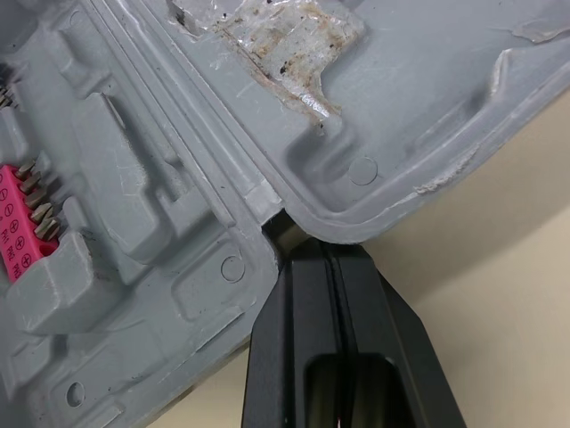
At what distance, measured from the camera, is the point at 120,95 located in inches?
5.10

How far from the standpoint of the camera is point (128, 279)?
0.382 ft

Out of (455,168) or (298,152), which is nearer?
(455,168)

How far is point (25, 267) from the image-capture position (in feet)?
0.395

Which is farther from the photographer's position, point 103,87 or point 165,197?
point 103,87

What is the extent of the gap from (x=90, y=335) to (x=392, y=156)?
113 mm

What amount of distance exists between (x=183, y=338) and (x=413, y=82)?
10.1 centimetres

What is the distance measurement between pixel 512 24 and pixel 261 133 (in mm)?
72

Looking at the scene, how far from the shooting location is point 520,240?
9.2 centimetres

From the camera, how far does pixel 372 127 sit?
0.321 feet

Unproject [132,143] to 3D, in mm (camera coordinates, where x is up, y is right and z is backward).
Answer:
(24, -52, -117)

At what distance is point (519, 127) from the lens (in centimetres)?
6.7

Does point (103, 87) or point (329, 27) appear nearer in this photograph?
point (329, 27)

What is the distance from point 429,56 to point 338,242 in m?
0.062

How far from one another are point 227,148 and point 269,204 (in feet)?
0.070

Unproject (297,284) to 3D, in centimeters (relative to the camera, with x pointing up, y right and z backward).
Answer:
(-1.4, 0.2, -6.9)

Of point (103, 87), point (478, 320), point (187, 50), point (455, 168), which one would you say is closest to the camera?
point (455, 168)

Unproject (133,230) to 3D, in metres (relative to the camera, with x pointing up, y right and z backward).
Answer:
(-0.005, -0.048, -0.109)

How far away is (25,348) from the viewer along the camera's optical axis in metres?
0.123

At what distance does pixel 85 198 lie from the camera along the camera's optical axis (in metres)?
0.130

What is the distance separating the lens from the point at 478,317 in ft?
0.300

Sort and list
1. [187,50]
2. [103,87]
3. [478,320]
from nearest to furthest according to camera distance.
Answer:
[478,320], [187,50], [103,87]

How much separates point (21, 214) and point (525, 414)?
6.53 inches
